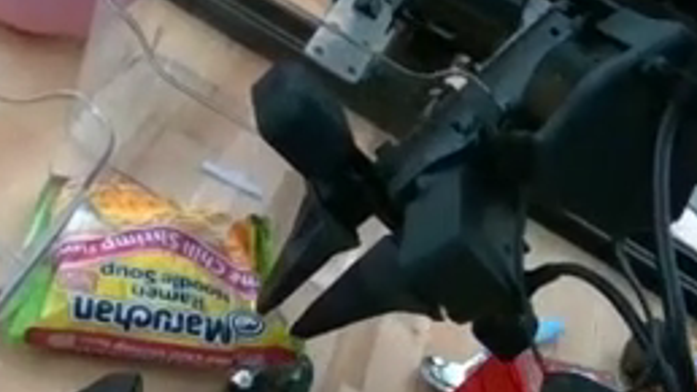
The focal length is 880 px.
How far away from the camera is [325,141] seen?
38.8 cm

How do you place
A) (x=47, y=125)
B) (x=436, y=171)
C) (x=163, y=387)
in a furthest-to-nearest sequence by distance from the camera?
(x=47, y=125) → (x=163, y=387) → (x=436, y=171)

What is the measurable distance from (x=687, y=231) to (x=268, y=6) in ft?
1.468

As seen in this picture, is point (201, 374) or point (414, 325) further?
point (414, 325)

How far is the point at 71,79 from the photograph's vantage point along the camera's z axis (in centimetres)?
57.7

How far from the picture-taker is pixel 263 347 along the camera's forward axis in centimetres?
44.2

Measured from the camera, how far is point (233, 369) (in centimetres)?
44.8

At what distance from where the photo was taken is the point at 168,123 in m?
0.596

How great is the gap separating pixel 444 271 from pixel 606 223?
2.61 inches

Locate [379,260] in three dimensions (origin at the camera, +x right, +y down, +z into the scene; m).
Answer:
(0.014, 0.032, 0.434)

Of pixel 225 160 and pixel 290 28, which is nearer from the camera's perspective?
pixel 225 160

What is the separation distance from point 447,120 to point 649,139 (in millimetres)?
101

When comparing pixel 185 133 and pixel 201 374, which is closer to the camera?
pixel 201 374

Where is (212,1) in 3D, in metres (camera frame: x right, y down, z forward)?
(-0.113, -0.158, 0.721)

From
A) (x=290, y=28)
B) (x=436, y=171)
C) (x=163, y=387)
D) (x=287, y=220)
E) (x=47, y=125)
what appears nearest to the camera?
(x=436, y=171)

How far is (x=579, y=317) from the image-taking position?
0.672 metres

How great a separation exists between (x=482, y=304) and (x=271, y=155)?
0.290 m

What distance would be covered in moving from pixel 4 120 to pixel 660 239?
0.375 m

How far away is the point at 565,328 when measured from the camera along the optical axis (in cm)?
65.5

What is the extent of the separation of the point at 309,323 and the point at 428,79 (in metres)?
0.312

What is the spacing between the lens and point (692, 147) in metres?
0.336

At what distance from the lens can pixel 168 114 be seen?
0.604 meters

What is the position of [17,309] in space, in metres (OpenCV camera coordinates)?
(-0.162, 0.055, 0.411)
